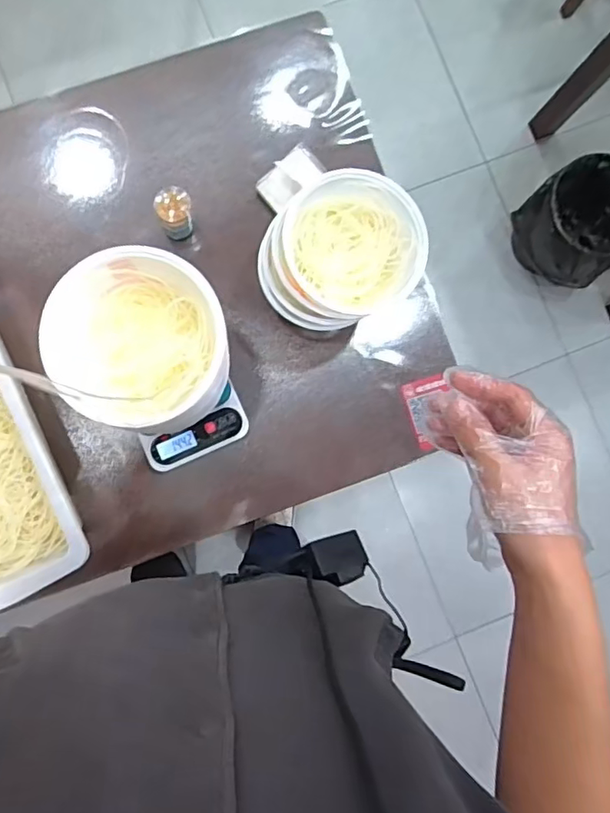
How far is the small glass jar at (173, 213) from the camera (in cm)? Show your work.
Edges: (173, 185), (173, 241)
Physical size ≈ 7.6 cm
Size in the image = 241 − 185 = 56 px
Focal length ≈ 550 px
Distance from the camera = focal length × physical size / size in the image = 550 × 7.6 / 56 = 74.6 cm
